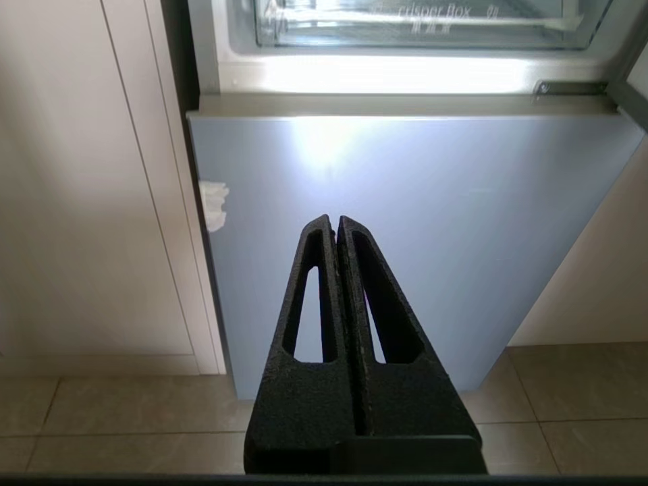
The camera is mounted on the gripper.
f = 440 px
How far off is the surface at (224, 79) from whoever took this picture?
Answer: ~569 mm
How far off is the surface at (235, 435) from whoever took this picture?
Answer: ~1019 mm
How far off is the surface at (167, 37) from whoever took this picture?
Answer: ~541 mm
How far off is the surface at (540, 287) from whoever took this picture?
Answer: ~833 mm
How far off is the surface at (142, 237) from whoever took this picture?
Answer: ~773 mm
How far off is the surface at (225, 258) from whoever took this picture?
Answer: ~707 mm
